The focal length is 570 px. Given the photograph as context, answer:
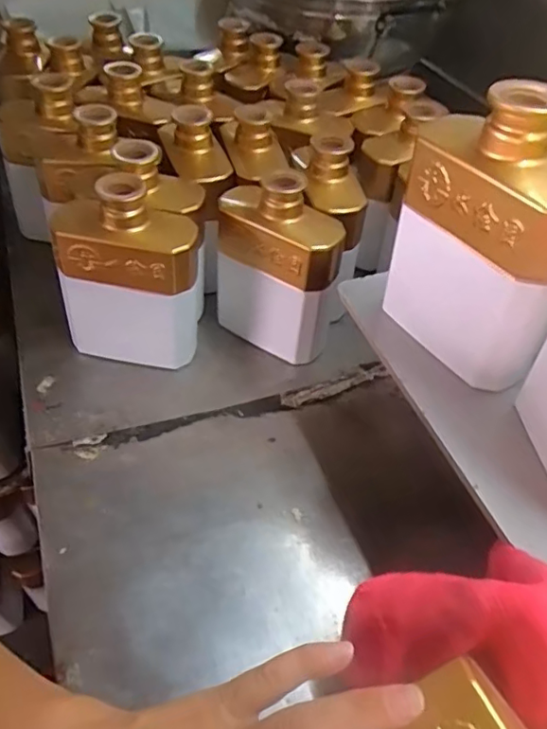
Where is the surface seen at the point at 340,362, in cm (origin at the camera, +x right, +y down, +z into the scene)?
(6.4, -0.2, 54.3)

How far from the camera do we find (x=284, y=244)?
0.460 metres

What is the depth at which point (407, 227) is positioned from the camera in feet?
1.180

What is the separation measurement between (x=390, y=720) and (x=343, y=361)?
360 mm

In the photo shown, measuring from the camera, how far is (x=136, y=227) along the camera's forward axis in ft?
1.447

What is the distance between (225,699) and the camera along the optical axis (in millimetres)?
244

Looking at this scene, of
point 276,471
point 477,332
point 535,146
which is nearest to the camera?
point 535,146

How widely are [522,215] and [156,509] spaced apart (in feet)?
1.028

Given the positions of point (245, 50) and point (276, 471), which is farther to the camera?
point (245, 50)

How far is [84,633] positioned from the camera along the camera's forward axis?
36.4 centimetres

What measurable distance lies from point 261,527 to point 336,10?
0.603 m

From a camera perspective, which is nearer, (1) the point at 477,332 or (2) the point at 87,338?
(1) the point at 477,332

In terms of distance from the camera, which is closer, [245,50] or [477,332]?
[477,332]

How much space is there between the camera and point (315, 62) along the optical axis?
2.030 feet

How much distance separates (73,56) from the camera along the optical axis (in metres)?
0.665

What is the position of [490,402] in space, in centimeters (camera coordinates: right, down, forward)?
(13.9, 2.5, 36.6)

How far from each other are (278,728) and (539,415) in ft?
0.720

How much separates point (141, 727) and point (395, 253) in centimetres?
29.6

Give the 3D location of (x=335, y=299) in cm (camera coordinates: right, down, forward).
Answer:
(6.1, -6.4, 56.3)

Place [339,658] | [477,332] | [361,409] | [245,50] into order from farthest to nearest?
[245,50] > [361,409] > [477,332] > [339,658]

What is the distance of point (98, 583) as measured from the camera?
0.385 meters

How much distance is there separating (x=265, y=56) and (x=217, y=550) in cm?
53.4

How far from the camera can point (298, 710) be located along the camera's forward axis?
22.0cm
